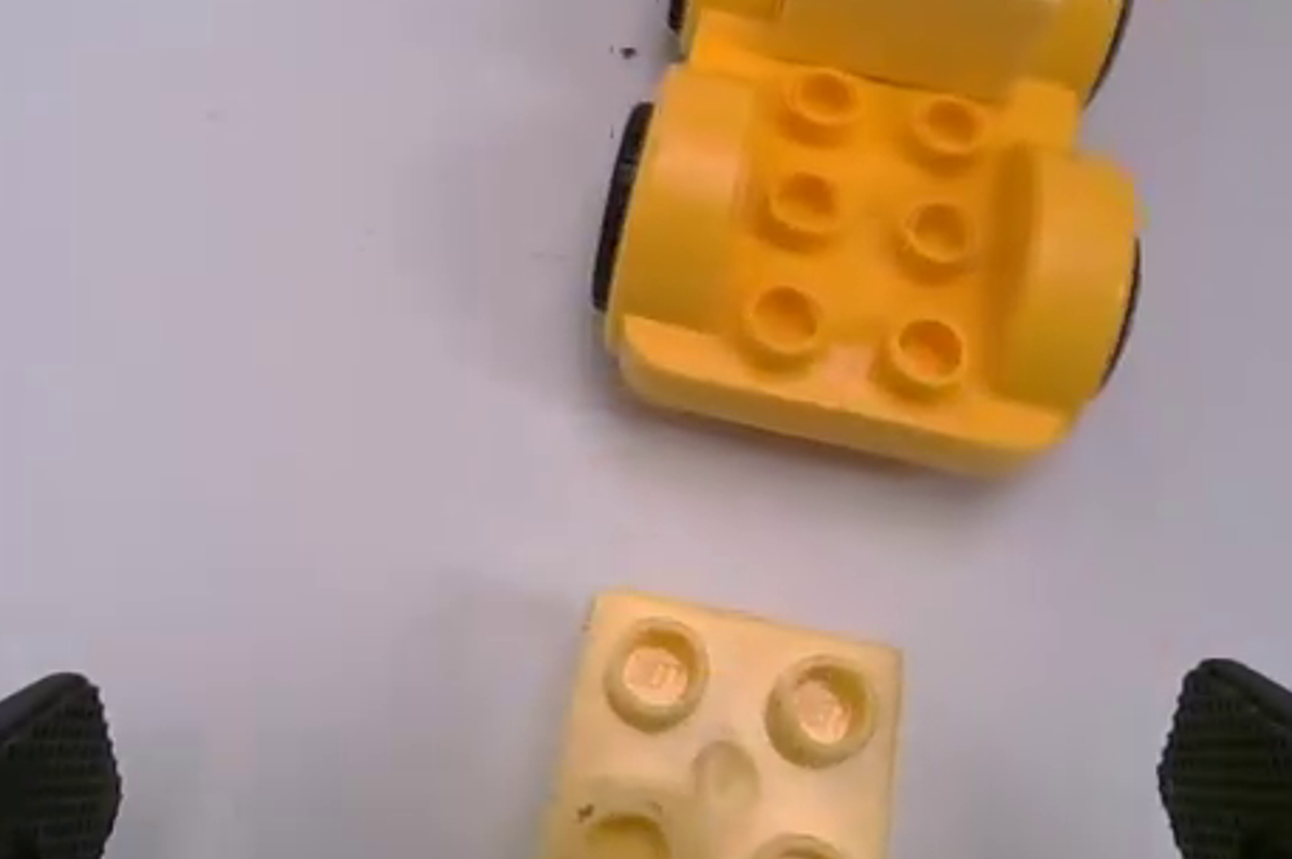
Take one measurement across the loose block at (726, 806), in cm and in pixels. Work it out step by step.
Real size ≈ 3.2 cm
Edge pixels: (550, 791), (888, 821)
Apparent size = √((888 − 550)² + (821 − 791)²) = 339 px
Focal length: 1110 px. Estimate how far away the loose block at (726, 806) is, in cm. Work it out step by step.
Distance from the camera = focal length × real size ÷ apparent size = 1110 × 3.2 ÷ 339 = 10.5 cm
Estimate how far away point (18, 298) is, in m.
0.142
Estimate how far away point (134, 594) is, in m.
0.127
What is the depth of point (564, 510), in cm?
13.5
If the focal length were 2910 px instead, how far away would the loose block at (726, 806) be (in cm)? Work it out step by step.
Distance from the camera = focal length × real size ÷ apparent size = 2910 × 3.2 ÷ 339 = 27.5 cm
